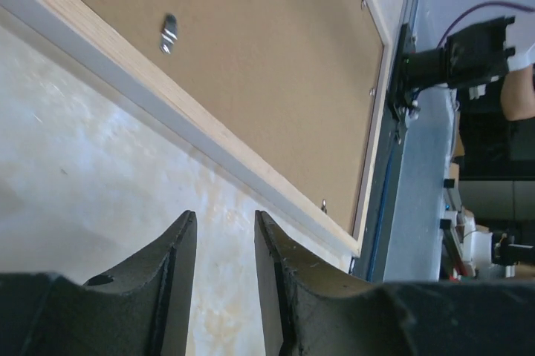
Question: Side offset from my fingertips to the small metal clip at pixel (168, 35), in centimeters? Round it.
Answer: Left by 4 cm

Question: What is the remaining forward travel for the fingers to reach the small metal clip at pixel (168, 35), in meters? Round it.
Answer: About 0.11 m

